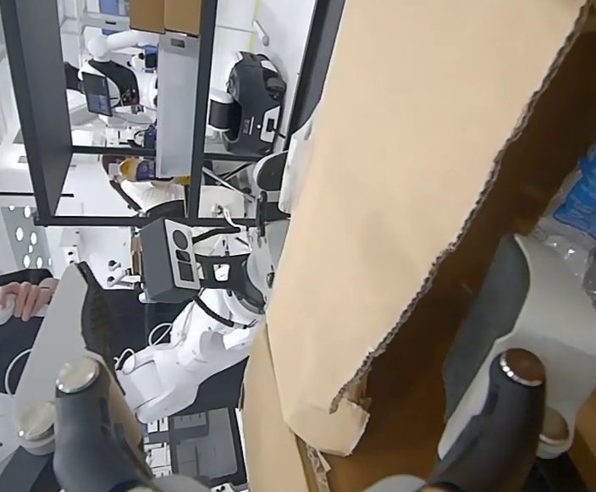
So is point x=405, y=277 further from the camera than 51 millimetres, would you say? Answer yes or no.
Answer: yes
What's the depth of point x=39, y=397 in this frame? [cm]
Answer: 8 centimetres
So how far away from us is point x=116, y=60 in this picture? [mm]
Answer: 2126 millimetres
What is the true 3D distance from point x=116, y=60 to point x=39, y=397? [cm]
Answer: 245 centimetres
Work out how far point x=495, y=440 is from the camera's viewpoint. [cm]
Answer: 6 centimetres
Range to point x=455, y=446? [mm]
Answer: 67 millimetres
